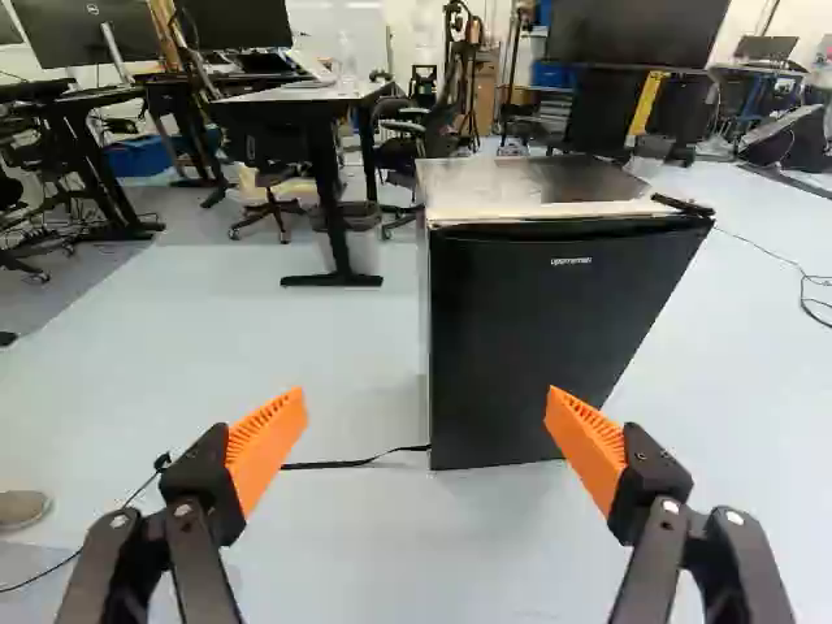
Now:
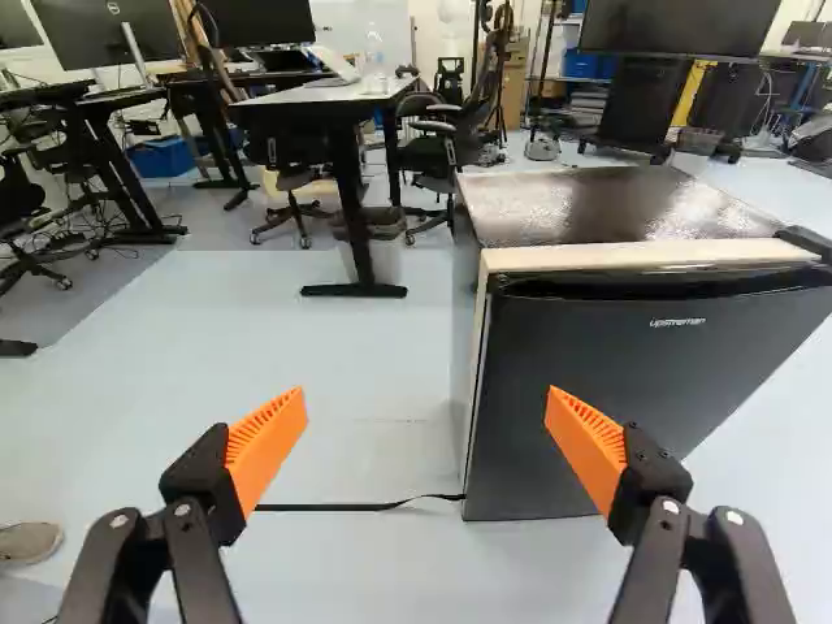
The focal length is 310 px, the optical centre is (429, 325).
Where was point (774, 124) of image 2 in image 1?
[725, 130]
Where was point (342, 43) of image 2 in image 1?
[318, 48]
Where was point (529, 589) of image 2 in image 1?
[488, 523]
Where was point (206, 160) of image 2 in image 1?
[182, 159]
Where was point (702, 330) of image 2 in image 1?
[594, 270]
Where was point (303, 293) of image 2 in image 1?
[282, 283]
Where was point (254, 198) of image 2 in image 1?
[232, 196]
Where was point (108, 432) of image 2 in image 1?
[93, 411]
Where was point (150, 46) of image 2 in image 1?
[129, 46]
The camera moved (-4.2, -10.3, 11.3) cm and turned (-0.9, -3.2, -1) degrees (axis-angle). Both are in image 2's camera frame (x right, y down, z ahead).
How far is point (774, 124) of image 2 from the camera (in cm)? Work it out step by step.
In image 1: (725, 130)
Lens distortion: too large to triangulate
Depth by eye ≈ 403.8 cm
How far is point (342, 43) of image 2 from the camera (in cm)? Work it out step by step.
In image 1: (318, 48)
Lens distortion: small
Without the rotation = (318, 48) rotated by (0.9, 3.2, 1) degrees = (341, 42)
Parallax in x = 341 − 342 = -1 px, too small to triangulate
Depth by eye ≈ 354.3 cm
